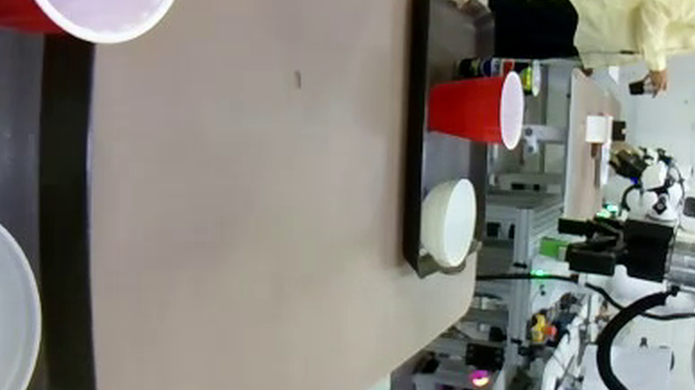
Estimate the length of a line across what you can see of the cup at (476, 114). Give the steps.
Actual size: about 7.7 cm
Edges: (476, 79), (476, 140)
Size in pixels = 140 - 79 = 61 px
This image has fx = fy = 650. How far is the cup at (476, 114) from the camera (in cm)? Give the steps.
Distance from the camera = focal length * actual size / size in pixels = 650 * 7.7 / 61 = 82.0 cm
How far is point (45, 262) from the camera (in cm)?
33.5
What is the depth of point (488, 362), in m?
2.635
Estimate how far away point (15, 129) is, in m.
0.311
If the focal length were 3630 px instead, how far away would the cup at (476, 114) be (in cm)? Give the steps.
Distance from the camera = focal length * actual size / size in pixels = 3630 * 7.7 / 61 = 458.2 cm
